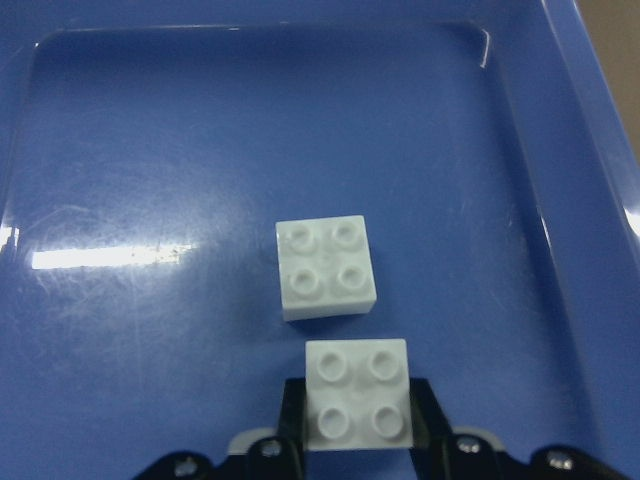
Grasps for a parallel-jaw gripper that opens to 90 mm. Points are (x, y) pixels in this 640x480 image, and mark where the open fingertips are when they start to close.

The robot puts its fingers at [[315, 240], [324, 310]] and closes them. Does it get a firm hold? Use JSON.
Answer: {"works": false, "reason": "too_narrow"}

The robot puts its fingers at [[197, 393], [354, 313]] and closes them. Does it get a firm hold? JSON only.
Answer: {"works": false, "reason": "finger_hits_object"}

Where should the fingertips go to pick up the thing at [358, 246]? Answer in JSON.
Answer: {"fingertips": [[249, 278], [394, 269]]}

